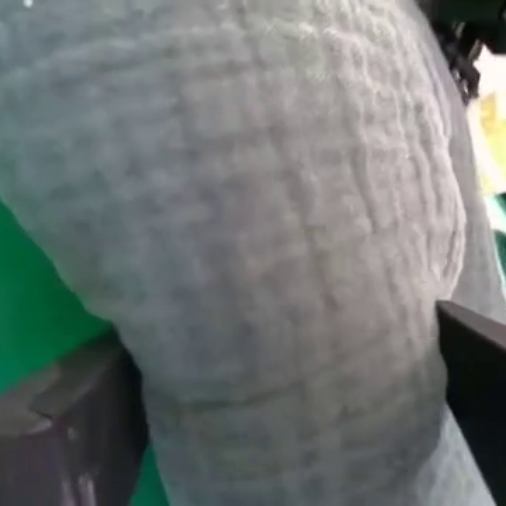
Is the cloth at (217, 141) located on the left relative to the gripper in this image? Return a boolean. true
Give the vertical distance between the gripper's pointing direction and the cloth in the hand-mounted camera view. up: 1.8 inches
